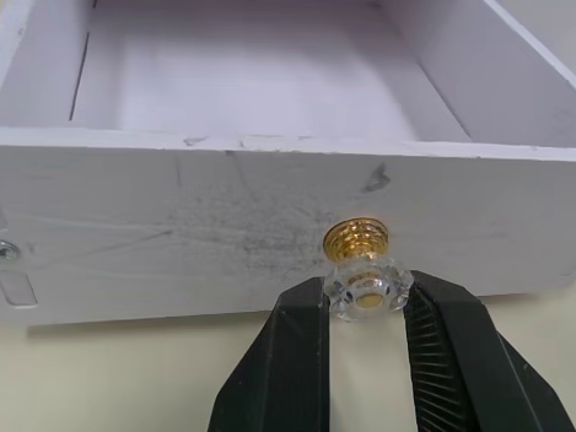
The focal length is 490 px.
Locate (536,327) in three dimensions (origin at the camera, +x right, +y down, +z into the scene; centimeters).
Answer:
(6.8, 3.0, 12.6)

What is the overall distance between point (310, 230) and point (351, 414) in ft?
0.129

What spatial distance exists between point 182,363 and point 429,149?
69 millimetres

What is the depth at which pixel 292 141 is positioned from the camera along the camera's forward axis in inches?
3.43

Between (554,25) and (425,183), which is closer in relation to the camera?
(425,183)

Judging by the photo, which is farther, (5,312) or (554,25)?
(554,25)

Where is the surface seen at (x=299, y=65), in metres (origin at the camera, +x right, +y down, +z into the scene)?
(0.005, -0.060, 0.196)

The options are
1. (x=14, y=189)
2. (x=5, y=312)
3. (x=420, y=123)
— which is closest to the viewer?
(x=14, y=189)

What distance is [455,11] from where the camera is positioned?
18.5 cm

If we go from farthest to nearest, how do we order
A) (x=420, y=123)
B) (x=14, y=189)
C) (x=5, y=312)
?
(x=420, y=123), (x=5, y=312), (x=14, y=189)

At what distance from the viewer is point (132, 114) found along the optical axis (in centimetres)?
15.6

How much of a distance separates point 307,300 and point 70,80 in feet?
0.369

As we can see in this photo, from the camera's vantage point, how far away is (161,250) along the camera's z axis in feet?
0.322

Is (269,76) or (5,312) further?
(269,76)

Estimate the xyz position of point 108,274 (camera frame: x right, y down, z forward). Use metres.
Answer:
(-0.037, 0.012, 0.101)

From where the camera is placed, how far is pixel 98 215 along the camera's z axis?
0.089 metres

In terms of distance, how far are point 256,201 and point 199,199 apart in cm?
1.0

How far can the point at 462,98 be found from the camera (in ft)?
0.581

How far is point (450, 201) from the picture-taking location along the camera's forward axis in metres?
0.098

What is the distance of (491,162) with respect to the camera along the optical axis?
0.093 meters

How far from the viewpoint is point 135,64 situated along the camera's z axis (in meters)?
0.178

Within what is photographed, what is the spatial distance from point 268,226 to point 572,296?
10.1 cm

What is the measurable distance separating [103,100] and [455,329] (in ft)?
0.440
